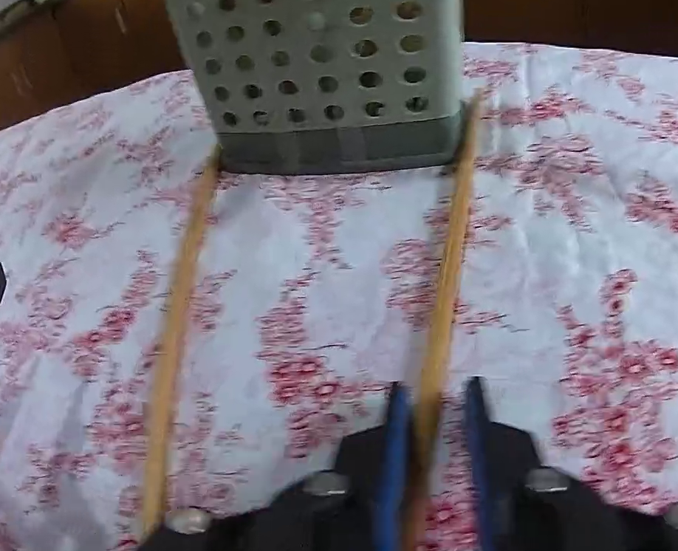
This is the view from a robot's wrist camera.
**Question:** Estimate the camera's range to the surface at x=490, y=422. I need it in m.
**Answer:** That's 0.095 m.

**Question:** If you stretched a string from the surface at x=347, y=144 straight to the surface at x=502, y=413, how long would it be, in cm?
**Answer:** Looks like 13.0 cm.

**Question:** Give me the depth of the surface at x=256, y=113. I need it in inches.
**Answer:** Its depth is about 7.7 in.

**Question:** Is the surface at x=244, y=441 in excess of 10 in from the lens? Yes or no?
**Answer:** No.

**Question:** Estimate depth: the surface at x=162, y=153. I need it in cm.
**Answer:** Looks like 26.1 cm.

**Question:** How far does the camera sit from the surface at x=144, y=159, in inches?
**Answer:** Maybe 10.3 in.

